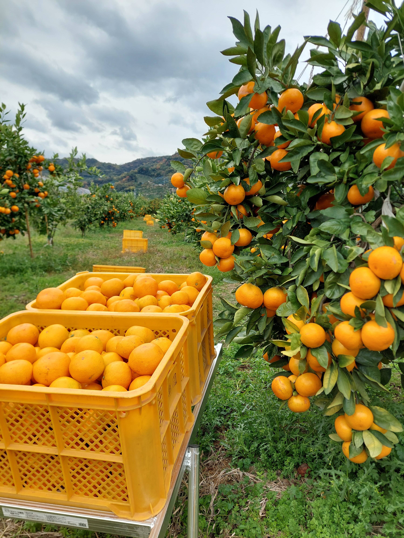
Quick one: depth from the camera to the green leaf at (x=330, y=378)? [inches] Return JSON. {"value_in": 32.3}
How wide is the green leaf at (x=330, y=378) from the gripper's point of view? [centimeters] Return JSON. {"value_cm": 2.7}
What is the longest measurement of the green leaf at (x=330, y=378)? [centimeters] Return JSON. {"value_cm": 6.5}
